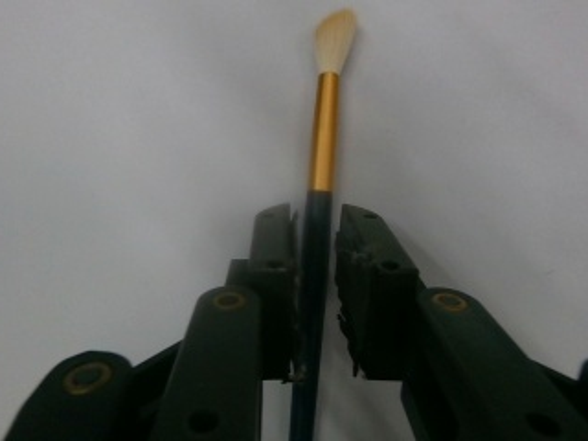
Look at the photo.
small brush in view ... True.
